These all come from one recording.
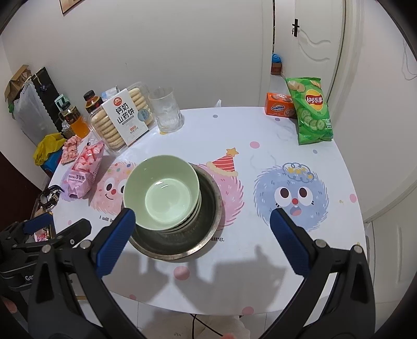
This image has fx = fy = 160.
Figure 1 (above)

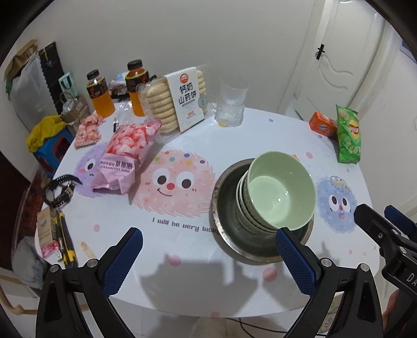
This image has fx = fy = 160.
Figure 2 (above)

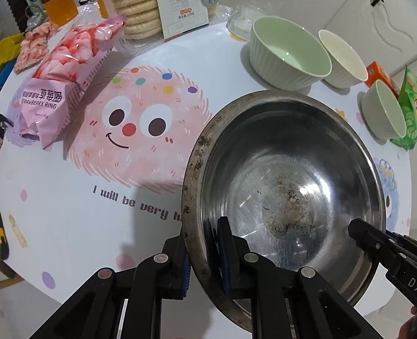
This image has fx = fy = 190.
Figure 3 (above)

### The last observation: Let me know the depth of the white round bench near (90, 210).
about 6.7 inches

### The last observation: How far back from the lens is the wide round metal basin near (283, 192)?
about 6.4 inches

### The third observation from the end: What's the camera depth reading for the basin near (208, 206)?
about 10.7 inches

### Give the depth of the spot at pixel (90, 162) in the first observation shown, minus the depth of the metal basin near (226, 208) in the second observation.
2.7 inches

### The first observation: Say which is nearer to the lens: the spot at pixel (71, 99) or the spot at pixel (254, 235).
the spot at pixel (254, 235)

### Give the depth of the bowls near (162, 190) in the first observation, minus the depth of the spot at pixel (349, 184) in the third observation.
4.8 inches

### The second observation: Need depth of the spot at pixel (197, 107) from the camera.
about 14.6 inches

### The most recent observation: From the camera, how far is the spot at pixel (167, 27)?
about 8.0 inches

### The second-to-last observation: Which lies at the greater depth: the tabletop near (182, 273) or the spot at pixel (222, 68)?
the spot at pixel (222, 68)

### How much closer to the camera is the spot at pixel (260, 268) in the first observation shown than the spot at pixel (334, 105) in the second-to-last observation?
33.9 inches

